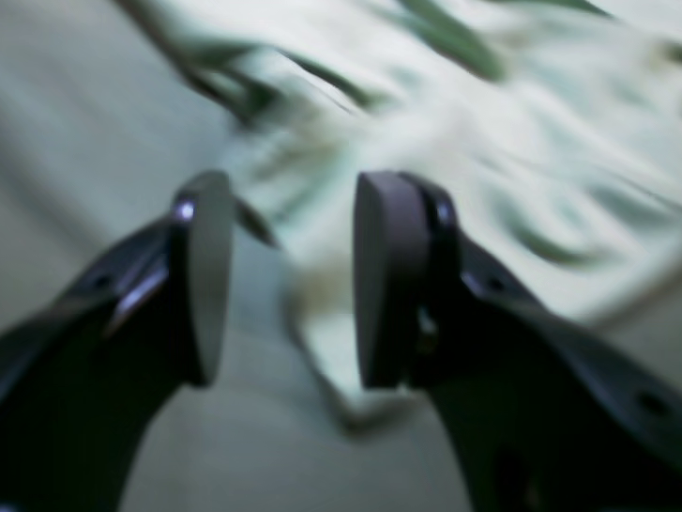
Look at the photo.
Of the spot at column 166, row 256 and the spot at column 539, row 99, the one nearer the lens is the spot at column 166, row 256.
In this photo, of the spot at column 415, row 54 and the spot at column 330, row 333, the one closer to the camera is the spot at column 330, row 333.
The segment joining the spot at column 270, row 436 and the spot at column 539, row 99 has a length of 22.5 cm.
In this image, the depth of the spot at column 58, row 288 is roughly 22.6 cm.
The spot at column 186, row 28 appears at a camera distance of 30.7 cm.
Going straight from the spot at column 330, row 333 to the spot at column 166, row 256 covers 13.9 cm.
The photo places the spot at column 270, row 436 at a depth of 20.7 cm.
